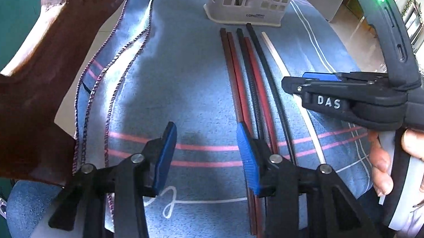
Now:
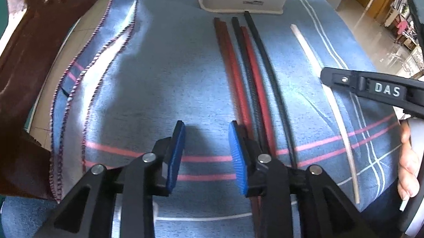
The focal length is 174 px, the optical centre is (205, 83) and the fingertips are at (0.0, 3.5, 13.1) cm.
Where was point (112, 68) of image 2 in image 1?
[132, 68]
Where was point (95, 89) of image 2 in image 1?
[117, 85]
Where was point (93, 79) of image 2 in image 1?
[114, 76]
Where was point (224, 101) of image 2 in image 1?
[232, 100]
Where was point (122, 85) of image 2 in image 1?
[143, 82]
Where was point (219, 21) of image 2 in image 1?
[225, 31]
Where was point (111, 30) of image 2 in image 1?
[126, 33]
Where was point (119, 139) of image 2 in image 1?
[142, 129]
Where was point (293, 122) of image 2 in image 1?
[290, 120]
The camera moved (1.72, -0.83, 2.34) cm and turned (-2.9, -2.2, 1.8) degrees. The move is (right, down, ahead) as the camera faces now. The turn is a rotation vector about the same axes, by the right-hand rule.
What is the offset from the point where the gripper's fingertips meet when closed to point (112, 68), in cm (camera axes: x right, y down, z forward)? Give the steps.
Same point in image 1: (132, 68)
Lens distortion: too large to triangulate
Depth by eye: about 14.2 cm
Right of the camera: about -8.5 cm
Down from the camera: about -1.4 cm
Offset = (right, down, depth) - fingertips = (-8.5, -1.4, 14.2) - (0.0, 3.5, 13.1) = (-8.5, -4.9, 1.1) cm
Between the fingers? no
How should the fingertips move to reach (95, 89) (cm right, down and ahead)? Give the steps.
Same point in image 1: (117, 85)
Lens distortion: too large to triangulate
Depth by eye: about 12.6 cm
Right of the camera: about -9.3 cm
Down from the camera: about 0.5 cm
Offset = (right, down, depth) - fingertips = (-9.3, 0.5, 12.6) - (0.0, 3.5, 13.1) = (-9.3, -3.0, -0.5) cm
Between the fingers? no
